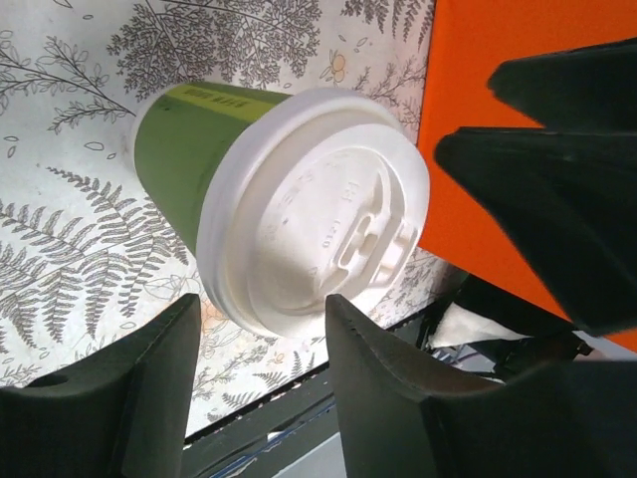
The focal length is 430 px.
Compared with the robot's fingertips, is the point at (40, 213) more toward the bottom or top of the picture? Top.
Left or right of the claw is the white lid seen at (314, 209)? Right.
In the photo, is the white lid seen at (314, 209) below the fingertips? No.
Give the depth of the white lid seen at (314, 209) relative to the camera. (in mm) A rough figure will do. Around 133mm.
